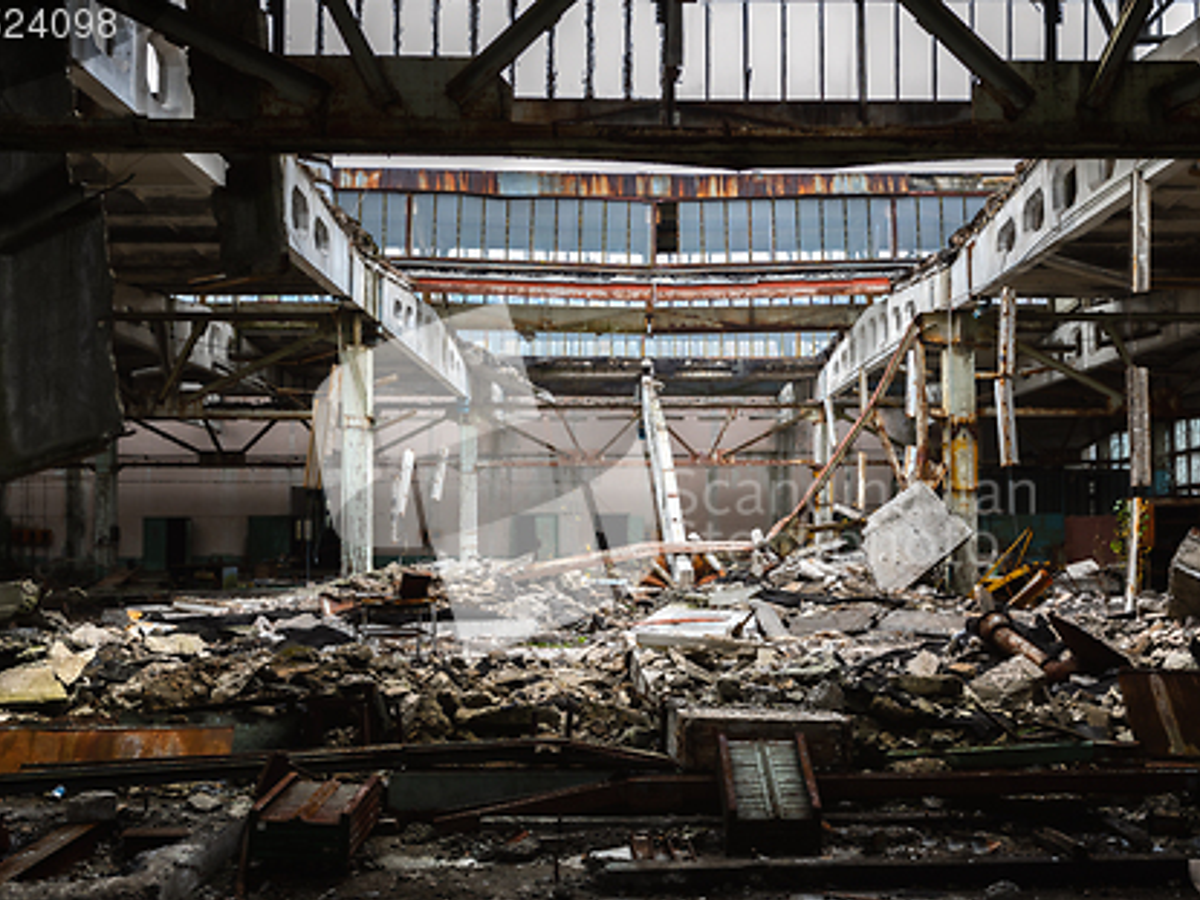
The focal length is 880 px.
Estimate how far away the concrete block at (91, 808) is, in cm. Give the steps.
Edge pixels: (66, 807), (117, 804)
Physical size ≈ 23.4 cm
Apparent size = √((117 - 66)² + (807 - 804)²) = 51 px
Distance from the camera = focal length · physical size / apparent size = 880 · 23.4 / 51 = 403.8 cm
